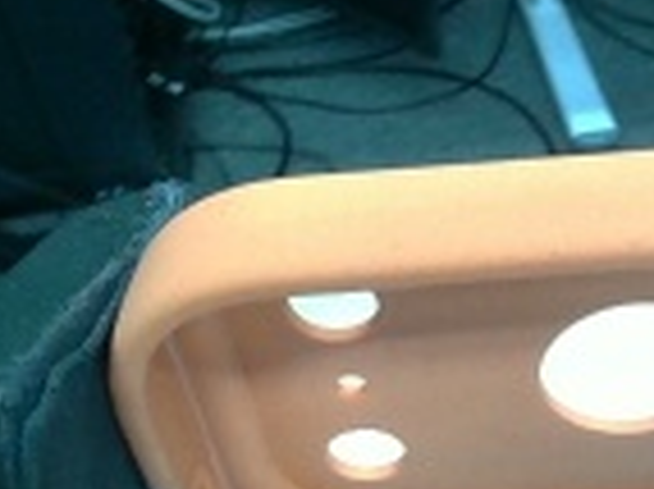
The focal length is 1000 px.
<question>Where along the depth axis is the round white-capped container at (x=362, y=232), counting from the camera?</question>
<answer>The camera can't see the round white-capped container from here.</answer>
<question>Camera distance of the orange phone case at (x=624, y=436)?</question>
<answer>Roughly 83 mm.</answer>
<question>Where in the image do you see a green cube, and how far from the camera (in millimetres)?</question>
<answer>I don't see any green cube in this image.</answer>
